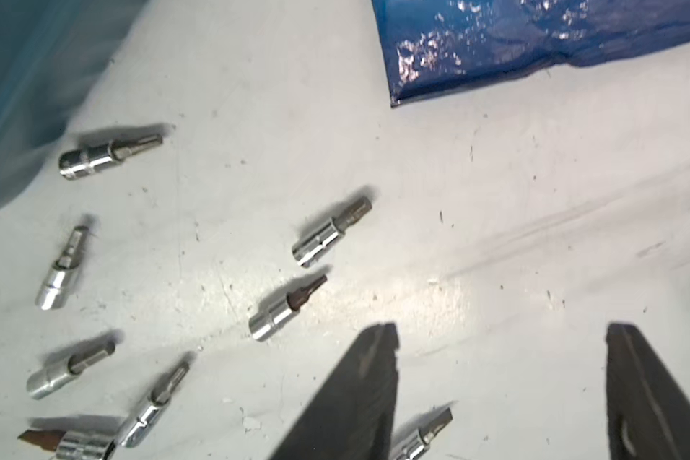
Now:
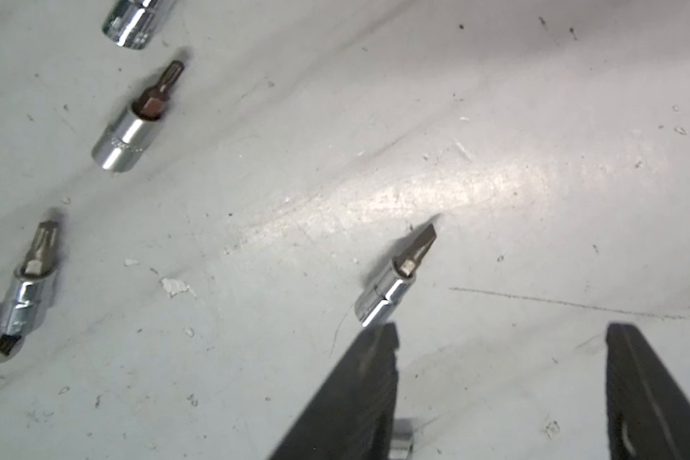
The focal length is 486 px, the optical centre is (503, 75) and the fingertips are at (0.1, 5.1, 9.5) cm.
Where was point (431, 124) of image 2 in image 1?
[467, 341]
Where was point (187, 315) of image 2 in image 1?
[251, 448]
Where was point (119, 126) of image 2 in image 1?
[274, 310]
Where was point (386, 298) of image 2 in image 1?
[409, 458]
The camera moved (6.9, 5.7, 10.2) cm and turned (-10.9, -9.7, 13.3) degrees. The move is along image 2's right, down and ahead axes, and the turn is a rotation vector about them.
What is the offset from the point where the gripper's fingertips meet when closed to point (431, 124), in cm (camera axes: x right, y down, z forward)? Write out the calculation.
Match in image 1: (467, 341)
Lens distortion: small
Corrected for the turn = (467, 341) rotated by (10.9, 9.7, -13.3) degrees = (596, 226)
Disparity in x = 596 − 431 = 165 px
Pixels from centre = 596 − 503 = 93 px
Depth = (focal length × move right − pixels from centre × move ahead) / disparity = (486 × 6.9 − 93 × 10.2) / 165 = (3353.4 − 948.6) / 165 = 2404.8 / 165 = 14.6 cm
Right of the camera = (x − centre x) × depth / focal length = (431 − 503) × 14.6 / 486 = -2.2 cm
Down from the camera = (y − centre y) × depth / focal length = (124 − 75) × 14.6 / 486 = 1.5 cm
From the fingertips = (right, down, depth) − fingertips = (-2.2, 1.5, 14.6) − (0.1, 5.1, 9.5) = (-2.3, -3.6, 5.1) cm
Between the fingers? no
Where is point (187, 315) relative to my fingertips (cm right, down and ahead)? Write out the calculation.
Match in image 1: (251, 448)
Lens distortion: small
Corrected for the turn = (251, 448) rotated by (10.9, 9.7, -13.3) degrees = (435, 334)
Disparity in x = 435 − 187 = 248 px
Pixels from centre = 435 − 503 = -68 px
Depth = (focal length × move right − pixels from centre × move ahead) / disparity = (486 × 6.9 − (-68) × 10.2) / 248 = (3353.4 − (-693.6)) / 248 = 4047 / 248 = 16.3 cm
Right of the camera ≈ -10.6 cm
Down from the camera ≈ 7.5 cm
From the fingertips = (right, down, depth) − fingertips = (-10.6, 7.5, 16.3) − (0.1, 5.1, 9.5) = (-10.7, 2.4, 6.8) cm
Between the fingers? no
